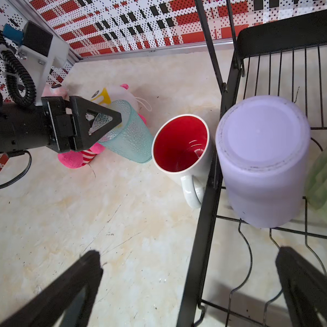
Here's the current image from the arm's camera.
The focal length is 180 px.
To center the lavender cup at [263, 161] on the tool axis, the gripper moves 4.8cm right and 3.5cm up.
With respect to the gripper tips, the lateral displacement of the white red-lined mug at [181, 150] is 1.2cm left.
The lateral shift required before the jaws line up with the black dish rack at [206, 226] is 2.1cm right.
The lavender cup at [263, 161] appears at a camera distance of 11.8cm.
